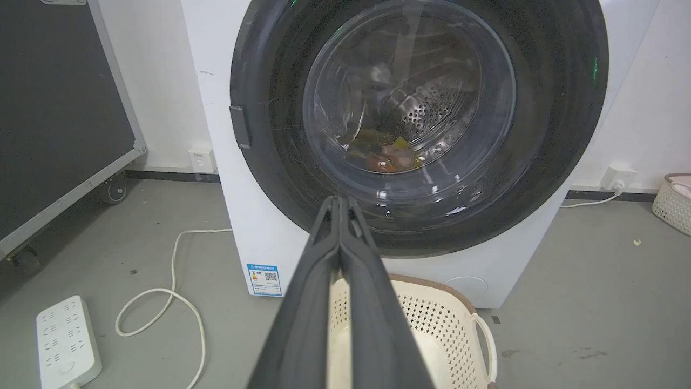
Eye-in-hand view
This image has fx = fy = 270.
Which of the surface at <290, 246> and the surface at <217, 91> is at the greater distance from the camera? The surface at <290, 246> is further away.
If you stretched a string from the surface at <262, 227> straight to the surface at <585, 41>, how long would it be? Measure in inches. A rough figure will do. It's about 22 inches.
Given the surface at <544, 121> and the surface at <100, 341>, return the one closer to the camera. I'd say the surface at <544, 121>.
Give the depth of the surface at <515, 38> relative to the camera. Measure in inches. A rough figure will do. Looks like 12 inches.
